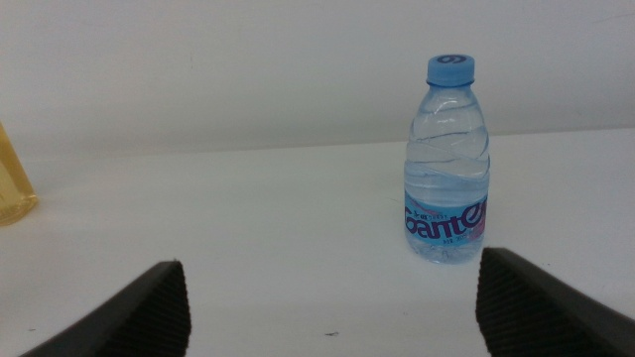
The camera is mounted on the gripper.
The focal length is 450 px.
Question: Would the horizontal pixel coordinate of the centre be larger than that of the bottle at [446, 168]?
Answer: no

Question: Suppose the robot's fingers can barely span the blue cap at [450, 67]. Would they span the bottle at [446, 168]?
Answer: no

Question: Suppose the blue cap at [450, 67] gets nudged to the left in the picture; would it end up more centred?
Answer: yes

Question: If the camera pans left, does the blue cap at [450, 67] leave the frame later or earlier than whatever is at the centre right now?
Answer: earlier

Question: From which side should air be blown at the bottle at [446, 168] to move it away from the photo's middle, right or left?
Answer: left

